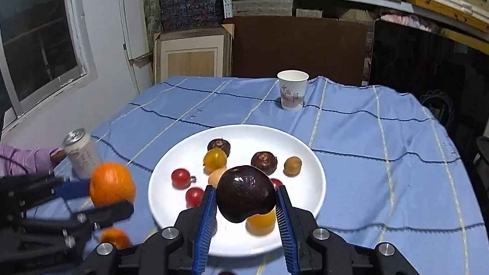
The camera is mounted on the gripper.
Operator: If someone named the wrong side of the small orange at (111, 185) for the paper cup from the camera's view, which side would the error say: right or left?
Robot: left
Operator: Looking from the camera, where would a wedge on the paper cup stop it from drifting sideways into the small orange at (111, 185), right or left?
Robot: left
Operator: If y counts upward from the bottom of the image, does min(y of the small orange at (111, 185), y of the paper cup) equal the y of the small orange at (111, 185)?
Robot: yes
